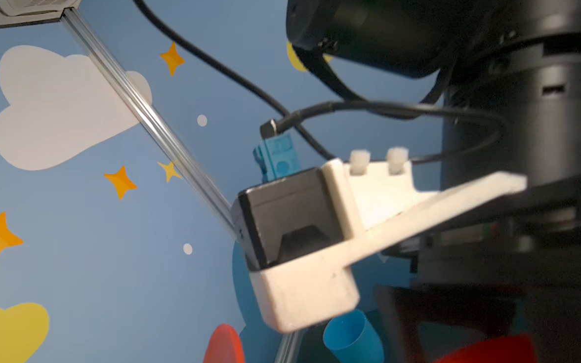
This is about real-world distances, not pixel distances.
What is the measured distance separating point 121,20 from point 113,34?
0.037 meters

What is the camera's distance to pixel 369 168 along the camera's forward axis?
138 mm

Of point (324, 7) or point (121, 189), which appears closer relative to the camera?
point (324, 7)

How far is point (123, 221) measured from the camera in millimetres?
604

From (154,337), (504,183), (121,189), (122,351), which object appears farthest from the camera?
(121,189)

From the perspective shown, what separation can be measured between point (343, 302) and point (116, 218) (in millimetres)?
606

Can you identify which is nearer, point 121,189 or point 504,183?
point 504,183

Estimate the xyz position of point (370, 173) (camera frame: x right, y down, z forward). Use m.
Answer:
(0.029, -0.001, 0.137)

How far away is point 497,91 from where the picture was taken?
14.7 centimetres

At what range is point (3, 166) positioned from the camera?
472 millimetres

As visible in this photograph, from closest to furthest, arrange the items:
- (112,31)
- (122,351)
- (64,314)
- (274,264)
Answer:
(274,264)
(64,314)
(122,351)
(112,31)

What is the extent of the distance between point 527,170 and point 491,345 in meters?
0.062

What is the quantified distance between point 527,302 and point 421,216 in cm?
3.8

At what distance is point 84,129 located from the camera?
63.0cm

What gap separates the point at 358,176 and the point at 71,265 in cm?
53.5

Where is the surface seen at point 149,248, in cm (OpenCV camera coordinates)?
(-28.6, 12.7, 62.6)

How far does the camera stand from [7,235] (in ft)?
1.405

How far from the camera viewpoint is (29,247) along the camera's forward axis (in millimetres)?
446

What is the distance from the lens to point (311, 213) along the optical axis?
11.0 cm

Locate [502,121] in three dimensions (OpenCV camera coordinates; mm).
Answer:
(75, -18, 141)

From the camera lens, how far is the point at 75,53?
27.72 inches

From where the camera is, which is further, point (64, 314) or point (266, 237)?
point (64, 314)

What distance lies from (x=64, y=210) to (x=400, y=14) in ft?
1.909
